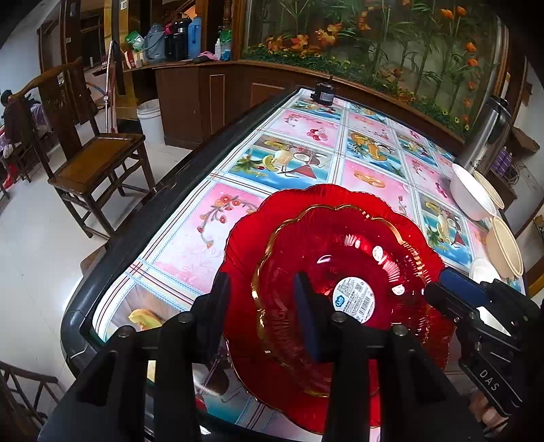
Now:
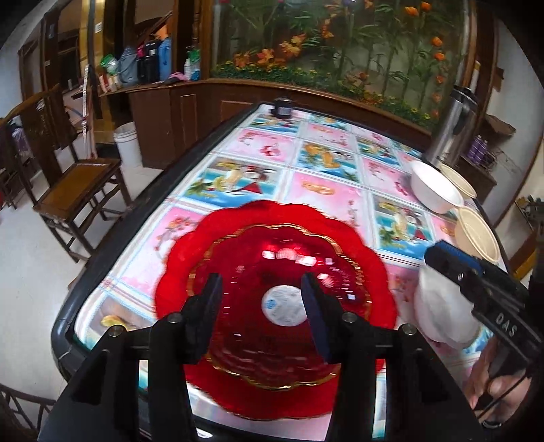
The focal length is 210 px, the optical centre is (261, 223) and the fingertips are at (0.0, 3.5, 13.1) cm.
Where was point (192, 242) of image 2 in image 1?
[256, 223]
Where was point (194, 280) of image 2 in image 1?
[262, 267]
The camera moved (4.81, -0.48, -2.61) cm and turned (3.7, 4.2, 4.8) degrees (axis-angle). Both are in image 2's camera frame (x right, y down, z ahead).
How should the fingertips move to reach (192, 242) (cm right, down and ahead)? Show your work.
In image 1: (256, 223)
Lens distortion: small
With the camera's turn undone = (256, 223) rotated by (-3.7, -4.2, -4.8) degrees = (241, 238)
Parallax in x = 241 − 192 = 49 px
Pixels from centre = 241 − 261 = -20 px
Depth = (focal length × move right − pixels from centre × move ahead) ÷ parallax = (210 × 4.81 − (-20) × (-2.61)) ÷ 49 = (1010.1 − 52.2) ÷ 49 = 957.9 ÷ 49 = 19.5 cm
Right of the camera ≈ -6.7 cm
Down from the camera ≈ 1.9 cm
Offset = (right, down, depth) − fingertips = (-6.7, 1.9, 19.5) − (0.0, 3.5, 13.1) = (-6.7, -1.6, 6.4) cm
Between the fingers? no
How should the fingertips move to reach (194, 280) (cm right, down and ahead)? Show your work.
In image 1: (262, 267)
Lens distortion: too large to triangulate
Depth by eye ≈ 17.2 cm
Right of the camera ≈ -5.8 cm
Down from the camera ≈ 5.0 cm
Offset = (right, down, depth) − fingertips = (-5.8, 5.0, 17.2) − (0.0, 3.5, 13.1) = (-5.8, 1.5, 4.1) cm
Between the fingers? no
